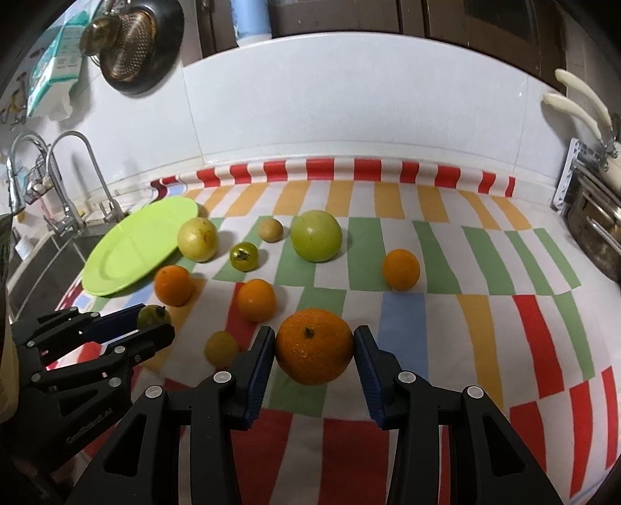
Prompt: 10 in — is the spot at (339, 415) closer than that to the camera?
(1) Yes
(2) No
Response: 1

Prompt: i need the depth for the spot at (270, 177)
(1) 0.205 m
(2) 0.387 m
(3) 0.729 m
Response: 2

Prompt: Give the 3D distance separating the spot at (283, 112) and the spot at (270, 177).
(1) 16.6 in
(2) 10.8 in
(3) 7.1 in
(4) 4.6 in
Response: 4

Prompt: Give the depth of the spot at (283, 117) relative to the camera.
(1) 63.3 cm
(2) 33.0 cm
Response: 2

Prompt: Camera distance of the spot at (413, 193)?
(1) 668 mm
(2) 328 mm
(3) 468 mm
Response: 2

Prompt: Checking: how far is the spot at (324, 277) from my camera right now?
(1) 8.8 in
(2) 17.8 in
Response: 1

